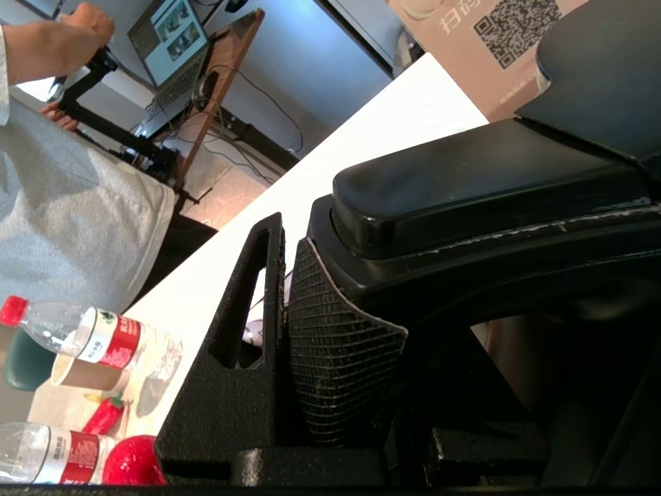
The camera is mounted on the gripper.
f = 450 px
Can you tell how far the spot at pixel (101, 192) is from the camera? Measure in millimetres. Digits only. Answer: 835
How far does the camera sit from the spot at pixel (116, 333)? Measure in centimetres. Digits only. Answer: 50.9
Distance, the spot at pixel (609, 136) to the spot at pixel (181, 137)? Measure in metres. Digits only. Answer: 1.142
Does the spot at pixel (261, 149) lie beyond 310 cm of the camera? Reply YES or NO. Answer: NO
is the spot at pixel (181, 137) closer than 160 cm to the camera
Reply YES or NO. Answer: YES
